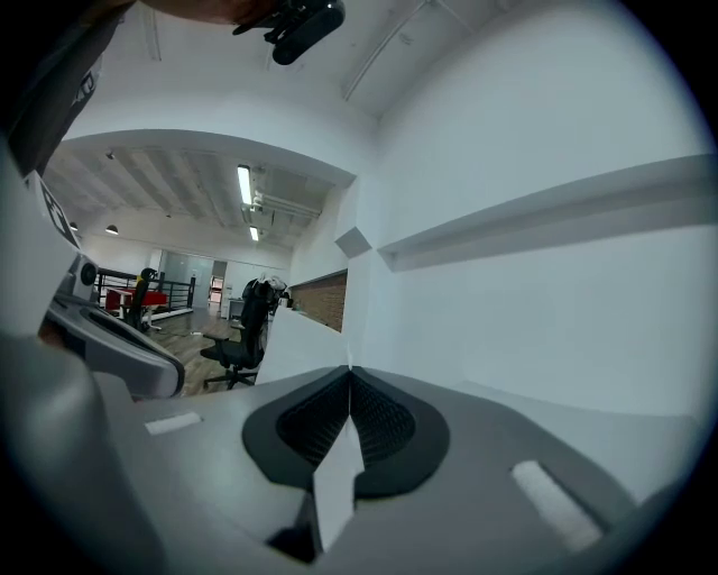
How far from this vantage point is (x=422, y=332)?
991mm

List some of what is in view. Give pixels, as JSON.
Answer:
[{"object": "tissue", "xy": [339, 483]}]

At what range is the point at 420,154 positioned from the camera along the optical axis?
936 mm

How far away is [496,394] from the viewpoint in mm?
514

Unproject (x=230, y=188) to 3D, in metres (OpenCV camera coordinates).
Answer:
(-2.906, -2.210, 3.077)

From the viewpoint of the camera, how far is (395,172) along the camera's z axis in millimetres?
1164

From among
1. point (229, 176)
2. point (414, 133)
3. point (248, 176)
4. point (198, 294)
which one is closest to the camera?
point (414, 133)

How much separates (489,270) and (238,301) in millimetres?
6209

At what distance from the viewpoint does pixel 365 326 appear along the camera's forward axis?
3.895ft

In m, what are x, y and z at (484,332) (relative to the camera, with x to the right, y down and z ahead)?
(0.597, 0.230, 0.668)

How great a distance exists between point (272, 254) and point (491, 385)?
6251 millimetres

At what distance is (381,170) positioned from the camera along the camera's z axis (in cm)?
134.9

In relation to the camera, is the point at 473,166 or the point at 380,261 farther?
the point at 380,261

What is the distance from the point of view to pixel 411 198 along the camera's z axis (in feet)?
3.261

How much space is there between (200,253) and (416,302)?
6637 millimetres

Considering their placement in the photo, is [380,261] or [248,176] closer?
[380,261]

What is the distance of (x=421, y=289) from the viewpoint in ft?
3.450

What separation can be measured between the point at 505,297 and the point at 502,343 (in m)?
0.203
